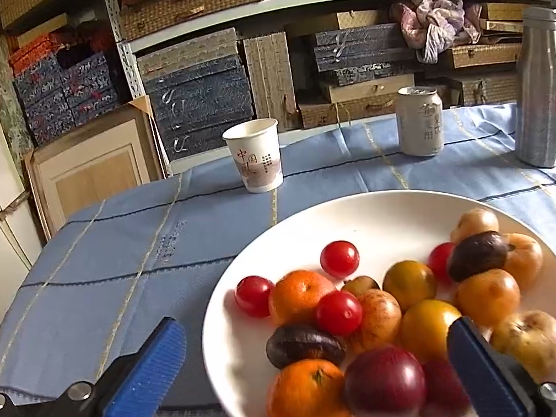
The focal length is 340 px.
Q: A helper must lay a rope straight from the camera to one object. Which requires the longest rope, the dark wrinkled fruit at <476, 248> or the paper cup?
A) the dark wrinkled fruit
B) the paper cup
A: B
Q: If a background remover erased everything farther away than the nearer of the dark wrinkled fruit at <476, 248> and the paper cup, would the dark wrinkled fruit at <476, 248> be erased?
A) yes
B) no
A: B
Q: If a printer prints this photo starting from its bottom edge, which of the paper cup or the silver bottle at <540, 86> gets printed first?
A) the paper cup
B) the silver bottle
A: A
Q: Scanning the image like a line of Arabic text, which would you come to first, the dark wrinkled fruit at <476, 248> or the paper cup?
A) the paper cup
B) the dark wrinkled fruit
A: B
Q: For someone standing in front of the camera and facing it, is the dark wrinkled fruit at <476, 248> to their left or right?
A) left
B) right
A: A
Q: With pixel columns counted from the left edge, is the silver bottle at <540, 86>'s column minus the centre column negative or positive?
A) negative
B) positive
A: B
